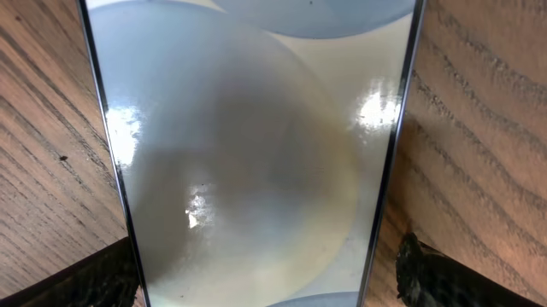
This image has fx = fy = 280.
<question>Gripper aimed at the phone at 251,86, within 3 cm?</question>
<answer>No.</answer>
